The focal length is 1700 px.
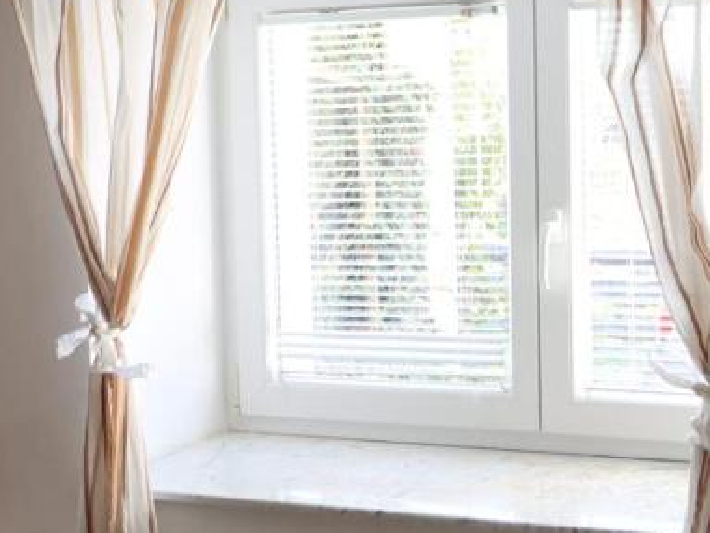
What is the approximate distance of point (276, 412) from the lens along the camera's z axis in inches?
153

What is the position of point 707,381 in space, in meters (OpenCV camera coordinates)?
(0.59, 0.19, 2.83)

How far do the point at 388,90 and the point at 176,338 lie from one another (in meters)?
0.71

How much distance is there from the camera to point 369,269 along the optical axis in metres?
3.77

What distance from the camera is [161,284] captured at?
3.69 meters

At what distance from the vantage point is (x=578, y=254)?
352cm

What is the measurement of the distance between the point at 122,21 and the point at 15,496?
3.51 ft

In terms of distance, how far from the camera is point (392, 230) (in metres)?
3.73

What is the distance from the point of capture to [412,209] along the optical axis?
12.2 feet

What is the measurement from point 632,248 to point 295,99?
85 cm

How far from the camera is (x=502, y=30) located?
3560 mm

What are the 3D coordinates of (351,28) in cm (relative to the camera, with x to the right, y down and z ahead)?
(-1, -52, 373)

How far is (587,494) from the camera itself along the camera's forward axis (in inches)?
128

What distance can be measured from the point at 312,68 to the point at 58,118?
2.19 feet

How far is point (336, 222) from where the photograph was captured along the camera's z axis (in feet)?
12.5

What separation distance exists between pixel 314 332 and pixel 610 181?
0.79 meters

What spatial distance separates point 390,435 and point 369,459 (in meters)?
0.14

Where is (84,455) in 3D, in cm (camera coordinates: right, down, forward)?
(-53, 37, 336)
